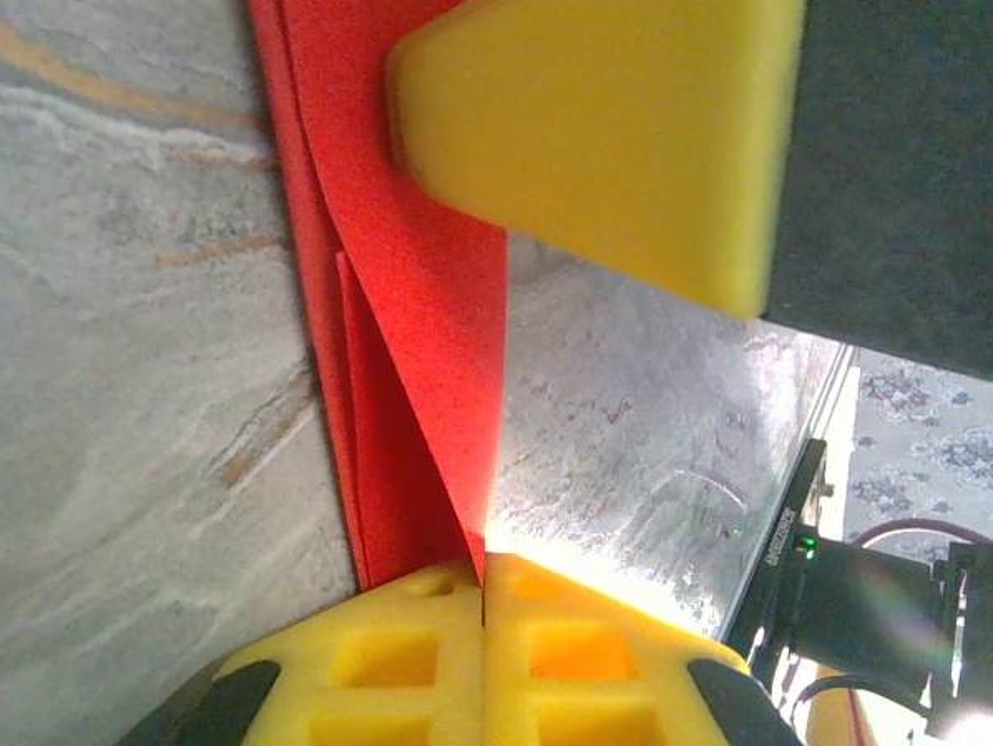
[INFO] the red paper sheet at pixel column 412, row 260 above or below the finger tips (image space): above
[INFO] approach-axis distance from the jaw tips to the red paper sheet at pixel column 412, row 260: 7 millimetres
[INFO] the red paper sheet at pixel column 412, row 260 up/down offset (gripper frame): 47 millimetres up
